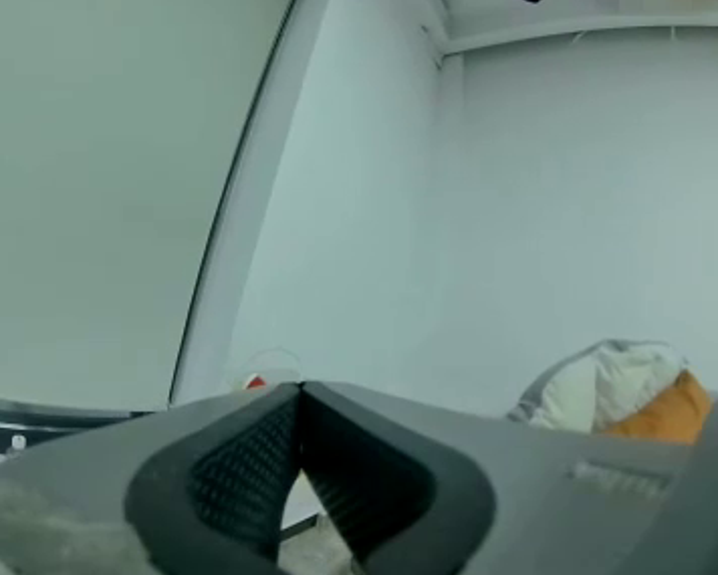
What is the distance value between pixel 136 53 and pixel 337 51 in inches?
26.57

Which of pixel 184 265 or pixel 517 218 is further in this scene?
pixel 517 218

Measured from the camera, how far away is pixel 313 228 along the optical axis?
0.920 m

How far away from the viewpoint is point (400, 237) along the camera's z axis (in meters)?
1.404

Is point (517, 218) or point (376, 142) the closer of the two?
point (376, 142)

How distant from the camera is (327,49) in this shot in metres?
0.823

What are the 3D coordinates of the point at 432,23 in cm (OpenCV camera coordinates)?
(50.5, -145.8, 135.9)

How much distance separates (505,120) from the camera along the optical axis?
58.21 inches

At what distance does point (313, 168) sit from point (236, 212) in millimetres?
273

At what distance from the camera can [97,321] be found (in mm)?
598

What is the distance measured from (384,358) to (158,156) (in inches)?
49.44

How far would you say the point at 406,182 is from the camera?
4.559 feet

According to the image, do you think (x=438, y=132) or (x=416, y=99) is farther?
(x=438, y=132)

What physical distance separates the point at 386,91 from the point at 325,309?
3.096 feet

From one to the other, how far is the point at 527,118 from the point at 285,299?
1.551 meters

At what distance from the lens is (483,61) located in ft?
5.083

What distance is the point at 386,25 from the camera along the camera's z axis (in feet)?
3.583

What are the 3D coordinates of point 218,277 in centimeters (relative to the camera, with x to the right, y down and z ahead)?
(-39.5, -1.9, 80.9)

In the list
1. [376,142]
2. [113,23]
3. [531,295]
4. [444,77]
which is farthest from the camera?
[444,77]

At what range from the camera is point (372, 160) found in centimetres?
113.0

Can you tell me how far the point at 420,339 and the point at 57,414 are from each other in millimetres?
1546

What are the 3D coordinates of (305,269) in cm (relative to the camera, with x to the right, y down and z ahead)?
(-16.0, -5.3, 92.0)

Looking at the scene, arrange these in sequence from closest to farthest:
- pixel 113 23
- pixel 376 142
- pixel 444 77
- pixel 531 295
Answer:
pixel 113 23, pixel 376 142, pixel 531 295, pixel 444 77
